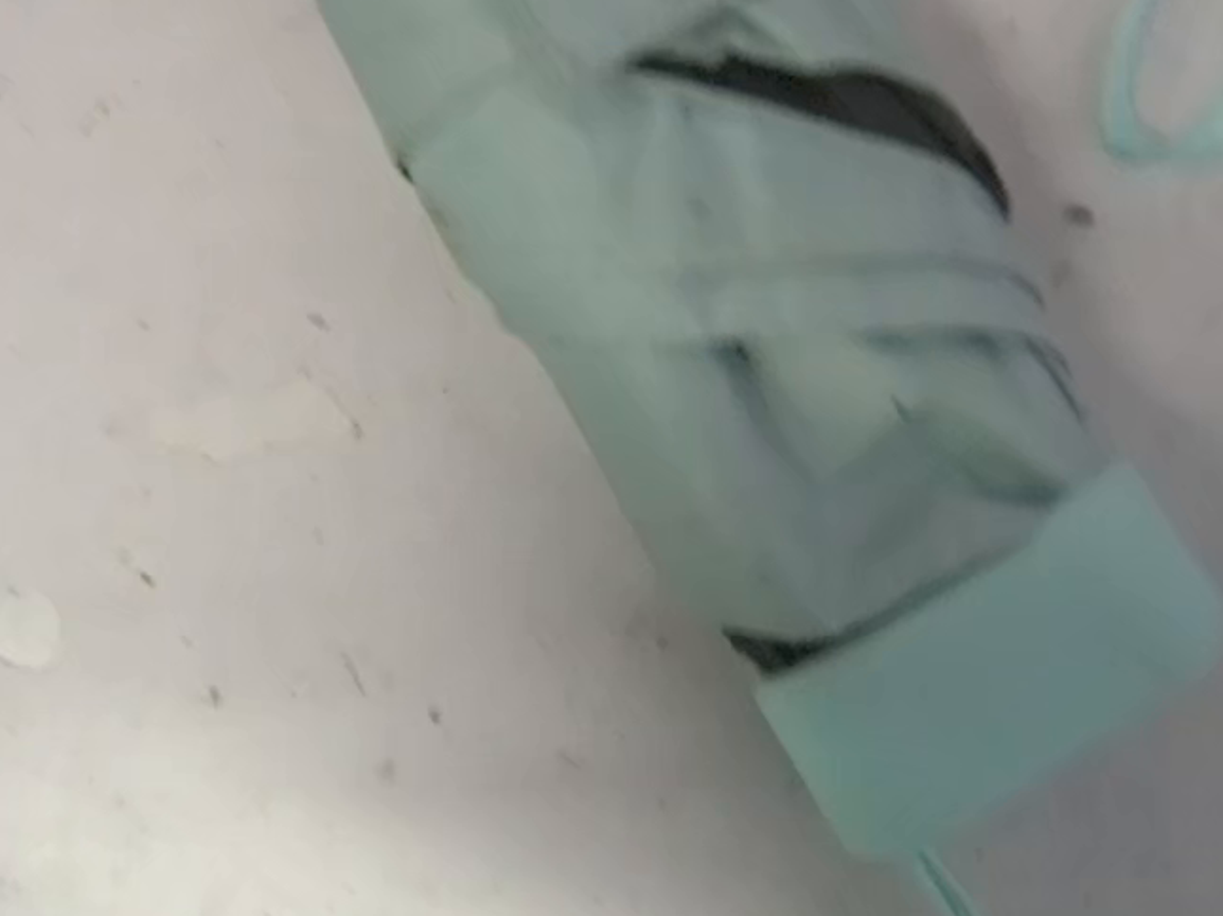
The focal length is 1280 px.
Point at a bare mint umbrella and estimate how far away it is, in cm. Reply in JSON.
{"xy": [697, 154], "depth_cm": 15.9}
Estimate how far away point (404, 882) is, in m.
0.187
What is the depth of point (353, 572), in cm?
19.5
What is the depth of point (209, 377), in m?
0.203
